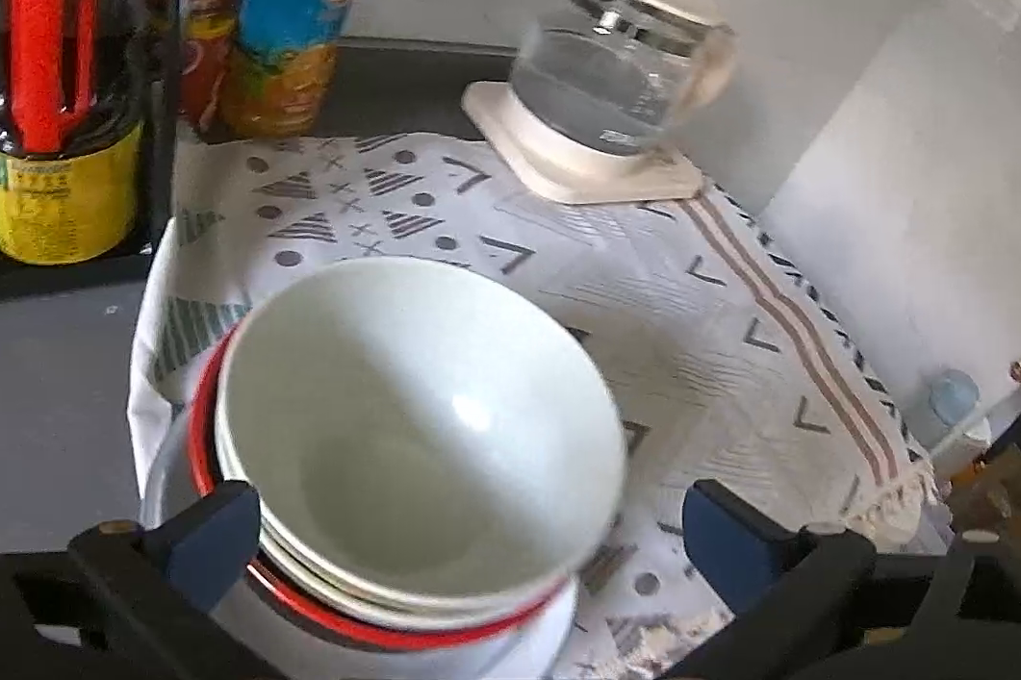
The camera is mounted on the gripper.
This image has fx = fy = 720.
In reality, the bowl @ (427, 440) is 15 cm wide.
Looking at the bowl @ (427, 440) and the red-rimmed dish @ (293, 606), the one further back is the bowl.
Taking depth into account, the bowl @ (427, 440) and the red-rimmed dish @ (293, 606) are 11 cm apart.
